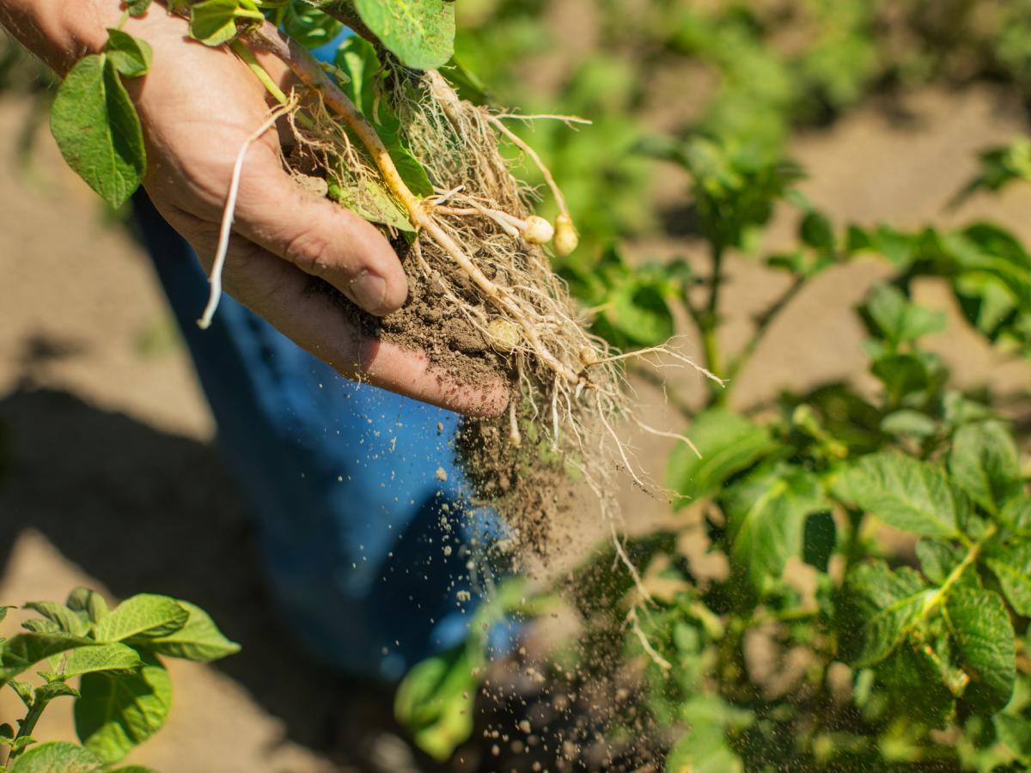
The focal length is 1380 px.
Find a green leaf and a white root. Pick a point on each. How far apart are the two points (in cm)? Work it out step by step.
Green leaf: at (378, 110), depth: about 52.1 cm
White root: at (230, 213), depth: about 46.3 cm
Difference in the image plane: about 6.4 cm
Depth difference = 52.1 - 46.3 = 5.8 cm
Straight-line distance = sqrt(difference in the image plane^2 + depth difference^2) = sqrt(6.4^2 + 5.8^2) = 8.6 cm
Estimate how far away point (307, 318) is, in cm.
51.1
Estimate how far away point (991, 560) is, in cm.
51.2
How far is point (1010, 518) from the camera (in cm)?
52.2
